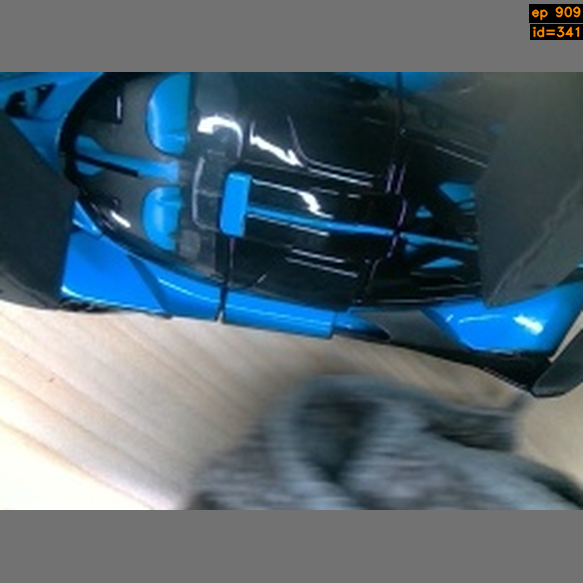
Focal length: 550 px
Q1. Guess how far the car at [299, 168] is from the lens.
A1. ~9.1 centimetres

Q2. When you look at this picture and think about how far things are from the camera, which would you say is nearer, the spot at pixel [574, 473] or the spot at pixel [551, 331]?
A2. the spot at pixel [551, 331]

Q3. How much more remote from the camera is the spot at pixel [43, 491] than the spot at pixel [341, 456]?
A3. ~5.5 centimetres

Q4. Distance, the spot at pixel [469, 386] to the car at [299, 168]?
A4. ~10.1 centimetres

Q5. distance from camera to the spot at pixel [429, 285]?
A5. ~10.7 centimetres

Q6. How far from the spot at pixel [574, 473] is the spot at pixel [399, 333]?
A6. ~11.8 centimetres

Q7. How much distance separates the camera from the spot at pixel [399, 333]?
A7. ~11.6 centimetres

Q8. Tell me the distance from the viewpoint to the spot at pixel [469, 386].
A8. ~16.2 centimetres

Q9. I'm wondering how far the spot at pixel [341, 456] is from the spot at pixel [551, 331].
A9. ~5.4 centimetres

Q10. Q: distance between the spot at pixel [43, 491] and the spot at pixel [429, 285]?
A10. ~14.2 centimetres

